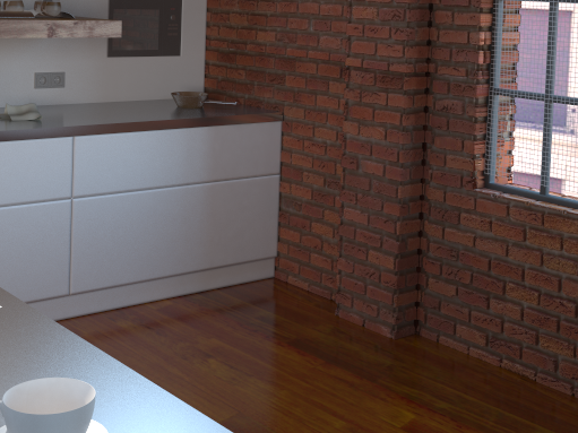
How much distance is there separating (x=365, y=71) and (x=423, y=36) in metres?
0.33

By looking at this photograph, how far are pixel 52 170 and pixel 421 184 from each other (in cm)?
160

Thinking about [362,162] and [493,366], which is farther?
[362,162]

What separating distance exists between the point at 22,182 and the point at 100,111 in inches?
28.8

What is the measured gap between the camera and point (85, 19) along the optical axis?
4.44 m

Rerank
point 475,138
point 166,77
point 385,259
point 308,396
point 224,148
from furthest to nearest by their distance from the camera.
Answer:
1. point 166,77
2. point 224,148
3. point 385,259
4. point 475,138
5. point 308,396

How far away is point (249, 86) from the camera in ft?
17.4

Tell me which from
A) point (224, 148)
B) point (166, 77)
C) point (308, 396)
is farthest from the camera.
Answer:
point (166, 77)

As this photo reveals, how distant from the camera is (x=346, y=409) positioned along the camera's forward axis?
376 centimetres

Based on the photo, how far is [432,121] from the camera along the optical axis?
170 inches

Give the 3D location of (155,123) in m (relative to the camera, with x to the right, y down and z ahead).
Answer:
(-0.62, -0.43, 4.63)

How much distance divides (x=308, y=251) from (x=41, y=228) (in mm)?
1364

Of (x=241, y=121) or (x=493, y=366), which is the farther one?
(x=241, y=121)

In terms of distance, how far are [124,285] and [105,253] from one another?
0.20m

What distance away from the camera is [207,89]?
5.63 m

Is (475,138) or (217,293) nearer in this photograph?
(475,138)

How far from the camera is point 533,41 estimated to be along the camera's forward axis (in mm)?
7604

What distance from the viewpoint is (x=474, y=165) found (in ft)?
13.7

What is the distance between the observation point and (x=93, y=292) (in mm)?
4639

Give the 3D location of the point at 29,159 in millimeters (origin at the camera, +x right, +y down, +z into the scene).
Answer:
(-1104, -242, 4283)

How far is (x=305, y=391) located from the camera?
12.8 feet

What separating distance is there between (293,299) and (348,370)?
2.97 ft

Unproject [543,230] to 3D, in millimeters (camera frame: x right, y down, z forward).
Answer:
(995, 50, 3946)
